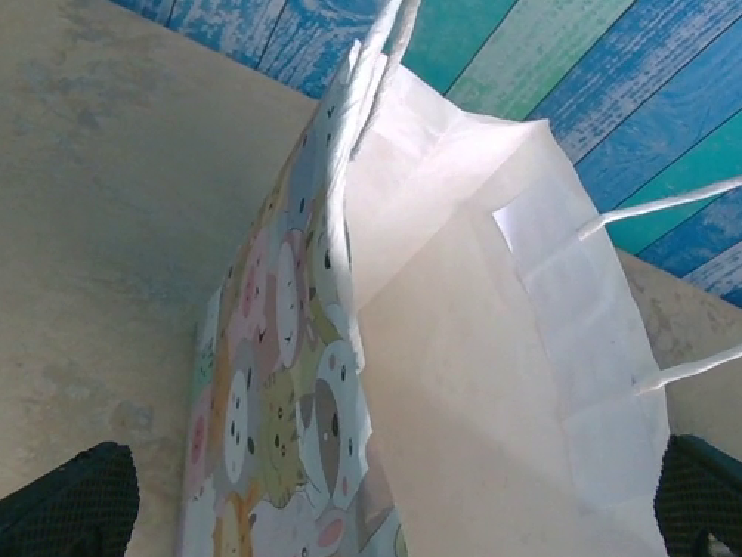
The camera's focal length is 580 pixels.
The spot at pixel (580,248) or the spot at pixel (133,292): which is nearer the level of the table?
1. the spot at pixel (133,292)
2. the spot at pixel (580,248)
1
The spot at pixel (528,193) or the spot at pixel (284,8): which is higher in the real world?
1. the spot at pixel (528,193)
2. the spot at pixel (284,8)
1
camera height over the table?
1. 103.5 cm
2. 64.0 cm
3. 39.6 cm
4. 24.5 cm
3
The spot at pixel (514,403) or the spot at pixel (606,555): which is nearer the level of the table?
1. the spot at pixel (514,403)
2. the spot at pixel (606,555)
1
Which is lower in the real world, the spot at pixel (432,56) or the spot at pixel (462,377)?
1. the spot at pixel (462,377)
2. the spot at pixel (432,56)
2
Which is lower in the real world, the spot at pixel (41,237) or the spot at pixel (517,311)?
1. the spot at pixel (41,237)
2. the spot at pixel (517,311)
1
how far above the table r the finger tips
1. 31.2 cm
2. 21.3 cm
1
